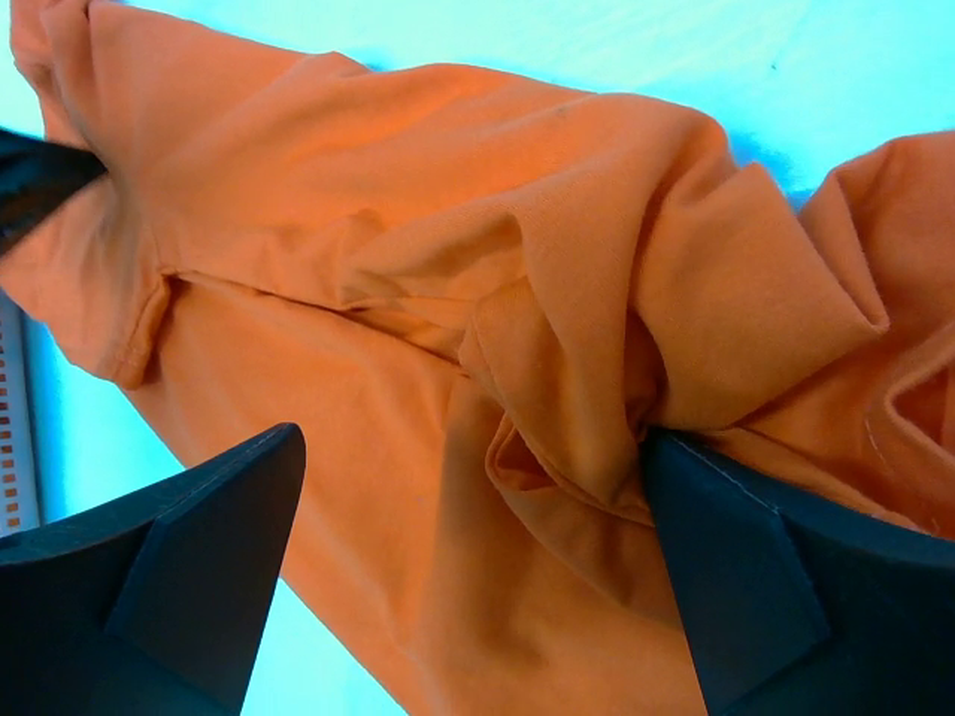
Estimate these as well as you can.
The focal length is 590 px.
Question: How far away from the viewer does the fabric near (475, 275) sit in cm? No need to be exact. Number only.
Answer: 16

Question: Are the gripper and the fabric near (475, 275) aligned to within 3 centimetres?
Answer: yes

